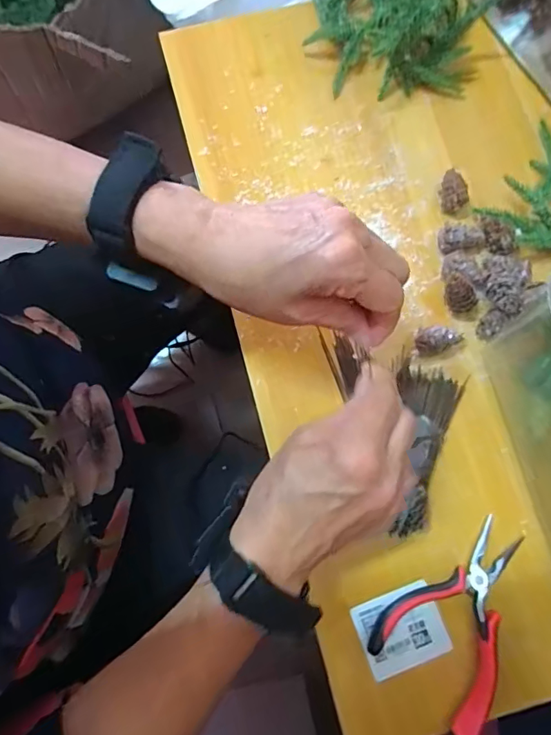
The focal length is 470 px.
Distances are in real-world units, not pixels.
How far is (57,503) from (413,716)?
0.936 ft

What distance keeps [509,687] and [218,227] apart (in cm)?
37.6

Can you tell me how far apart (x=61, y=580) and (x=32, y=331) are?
0.20m

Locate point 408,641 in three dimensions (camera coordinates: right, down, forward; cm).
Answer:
(9.4, 19.3, 35.1)

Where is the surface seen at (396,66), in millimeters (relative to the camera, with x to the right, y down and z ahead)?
(106, -264, 400)

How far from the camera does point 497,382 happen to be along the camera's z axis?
37.8cm

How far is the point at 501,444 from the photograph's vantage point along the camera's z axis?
368 millimetres

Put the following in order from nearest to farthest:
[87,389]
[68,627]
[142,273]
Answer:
1. [142,273]
2. [68,627]
3. [87,389]

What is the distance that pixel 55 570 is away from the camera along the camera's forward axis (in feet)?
1.01

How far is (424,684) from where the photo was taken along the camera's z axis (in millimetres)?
352

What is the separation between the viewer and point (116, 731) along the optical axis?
26.3 cm

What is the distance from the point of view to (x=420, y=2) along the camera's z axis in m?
0.36

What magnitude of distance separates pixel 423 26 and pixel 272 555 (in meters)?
0.41

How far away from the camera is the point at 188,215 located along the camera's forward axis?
0.24 meters

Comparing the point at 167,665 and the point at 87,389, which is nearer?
the point at 167,665

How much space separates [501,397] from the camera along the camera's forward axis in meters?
0.38

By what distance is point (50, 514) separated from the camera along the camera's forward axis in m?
0.30

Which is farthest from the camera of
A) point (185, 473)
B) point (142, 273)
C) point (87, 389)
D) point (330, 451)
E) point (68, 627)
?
point (185, 473)

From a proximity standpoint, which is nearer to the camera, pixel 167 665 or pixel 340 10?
pixel 167 665

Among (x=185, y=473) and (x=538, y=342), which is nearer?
(x=538, y=342)

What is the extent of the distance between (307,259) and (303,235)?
1.4cm

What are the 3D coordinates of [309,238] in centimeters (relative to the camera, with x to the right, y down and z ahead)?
(1.7, -6.5, 23.5)

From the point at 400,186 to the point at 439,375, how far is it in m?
0.17
